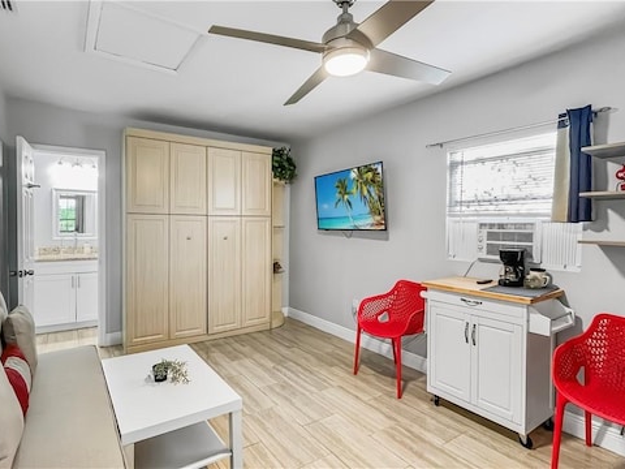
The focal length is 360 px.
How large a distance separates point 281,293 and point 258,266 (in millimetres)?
817

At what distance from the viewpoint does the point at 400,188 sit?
3586 mm

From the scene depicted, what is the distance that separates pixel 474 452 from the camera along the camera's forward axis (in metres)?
2.23

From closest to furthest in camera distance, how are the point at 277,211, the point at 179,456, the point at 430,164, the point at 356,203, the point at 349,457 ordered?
1. the point at 179,456
2. the point at 349,457
3. the point at 430,164
4. the point at 356,203
5. the point at 277,211

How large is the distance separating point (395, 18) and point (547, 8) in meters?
1.05

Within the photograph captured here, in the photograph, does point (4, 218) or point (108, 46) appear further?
point (4, 218)

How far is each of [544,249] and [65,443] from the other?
9.70ft

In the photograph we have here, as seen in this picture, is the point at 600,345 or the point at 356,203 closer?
the point at 600,345

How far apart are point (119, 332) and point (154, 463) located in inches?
97.6

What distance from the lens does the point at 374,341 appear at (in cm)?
387

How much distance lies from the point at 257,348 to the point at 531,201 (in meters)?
2.83

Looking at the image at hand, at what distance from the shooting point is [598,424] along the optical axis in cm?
239

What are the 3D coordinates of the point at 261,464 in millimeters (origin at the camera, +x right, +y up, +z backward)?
(-299, -1304, -2028)

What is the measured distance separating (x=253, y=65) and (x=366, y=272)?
237cm

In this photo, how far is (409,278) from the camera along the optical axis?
3.53 meters

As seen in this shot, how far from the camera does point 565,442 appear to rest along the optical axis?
2.40m

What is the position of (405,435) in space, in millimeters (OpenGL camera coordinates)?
(585, -1287, -2375)

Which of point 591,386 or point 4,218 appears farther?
point 4,218

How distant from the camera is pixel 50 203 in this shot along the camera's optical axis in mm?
4569

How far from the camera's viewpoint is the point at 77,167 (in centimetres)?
468

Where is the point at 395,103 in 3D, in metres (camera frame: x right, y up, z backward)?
(0.77, 1.24, -3.50)

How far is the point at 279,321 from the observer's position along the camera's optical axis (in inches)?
185

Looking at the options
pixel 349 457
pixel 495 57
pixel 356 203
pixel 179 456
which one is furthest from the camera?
pixel 356 203
